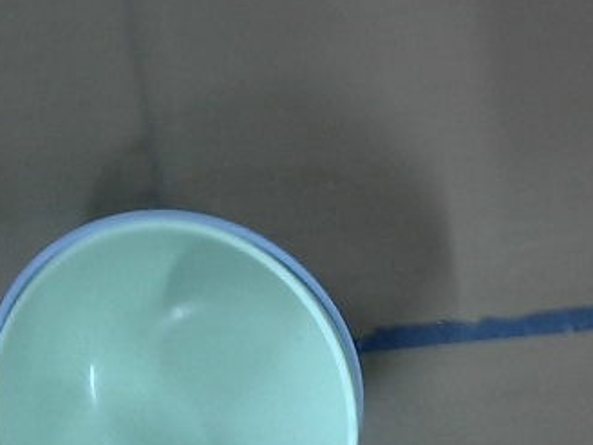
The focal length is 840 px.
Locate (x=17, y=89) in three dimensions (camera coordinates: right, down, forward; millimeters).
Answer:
(-110, -52, 337)

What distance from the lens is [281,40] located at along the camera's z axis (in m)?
0.323

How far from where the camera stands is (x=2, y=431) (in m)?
0.303

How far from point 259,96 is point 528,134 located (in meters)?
0.104

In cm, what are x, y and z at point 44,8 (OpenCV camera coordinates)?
(-9.6, -8.2, 33.0)

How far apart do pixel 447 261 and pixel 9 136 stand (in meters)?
0.182

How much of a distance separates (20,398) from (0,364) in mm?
17

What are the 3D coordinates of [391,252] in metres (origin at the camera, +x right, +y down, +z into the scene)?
(0.038, 0.012, 0.333)

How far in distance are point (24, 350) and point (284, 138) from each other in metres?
0.126

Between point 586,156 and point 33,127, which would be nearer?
point 586,156

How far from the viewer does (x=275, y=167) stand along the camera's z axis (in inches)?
13.08

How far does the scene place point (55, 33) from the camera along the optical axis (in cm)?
33.2

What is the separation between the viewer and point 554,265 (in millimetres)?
327

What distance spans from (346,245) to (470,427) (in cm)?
9.3

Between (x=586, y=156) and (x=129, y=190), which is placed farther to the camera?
(x=129, y=190)

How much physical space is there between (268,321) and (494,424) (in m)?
0.105

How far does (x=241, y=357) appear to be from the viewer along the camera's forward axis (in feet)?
1.087

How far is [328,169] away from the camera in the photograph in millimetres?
330

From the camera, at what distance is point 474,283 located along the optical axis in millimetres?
331

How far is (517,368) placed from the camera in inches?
13.19
